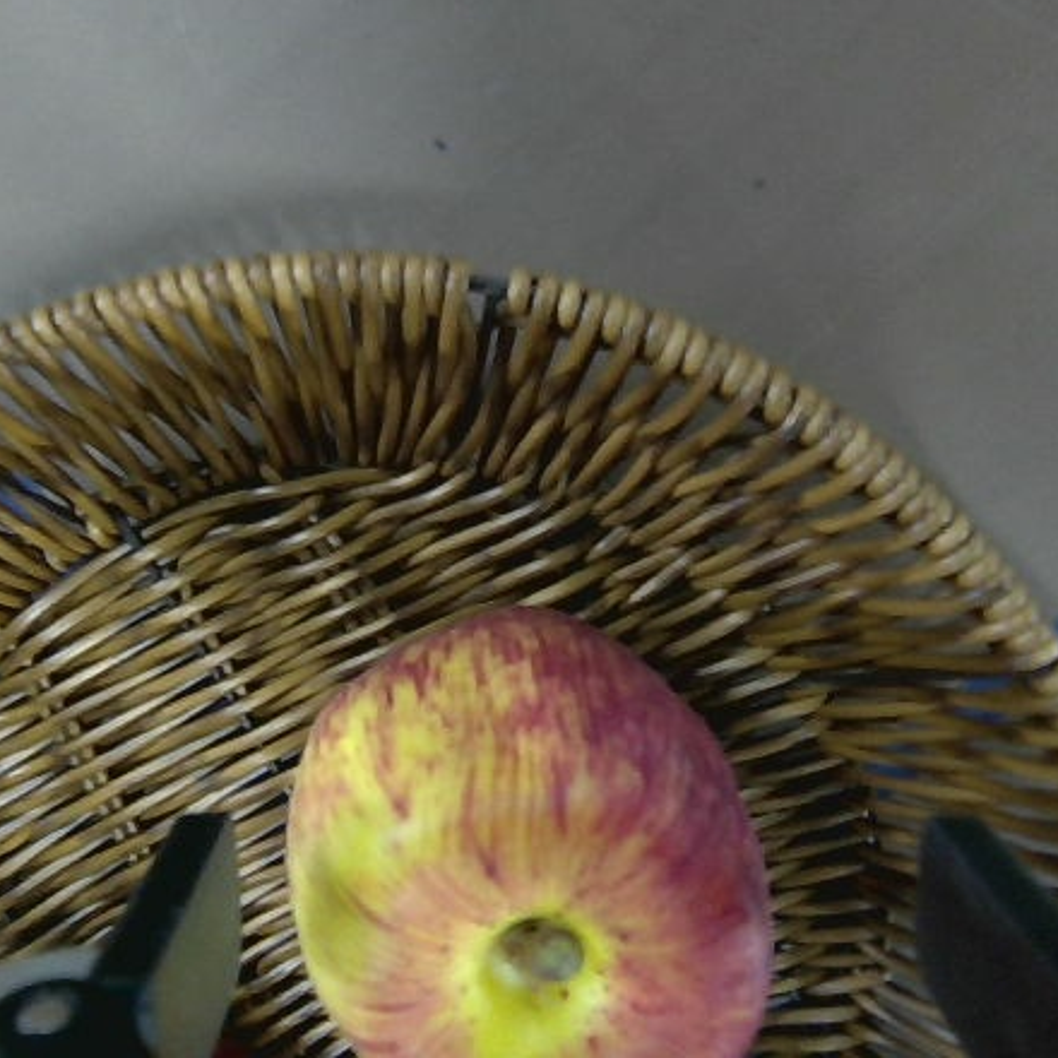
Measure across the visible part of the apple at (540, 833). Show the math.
Actual size: about 6.1 cm
Endpoints: (287, 833), (753, 833)
Apparent size = 753 - 287 = 466 px
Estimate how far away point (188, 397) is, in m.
0.167
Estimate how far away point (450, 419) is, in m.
0.168
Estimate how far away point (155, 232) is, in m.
0.175
